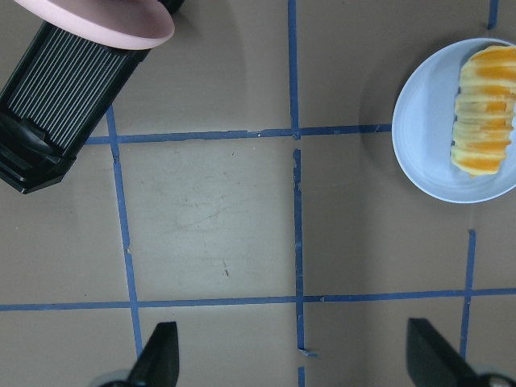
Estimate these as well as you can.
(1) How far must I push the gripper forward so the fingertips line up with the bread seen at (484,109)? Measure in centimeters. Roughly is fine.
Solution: Approximately 29 centimeters.
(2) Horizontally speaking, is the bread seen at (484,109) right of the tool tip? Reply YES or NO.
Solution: YES
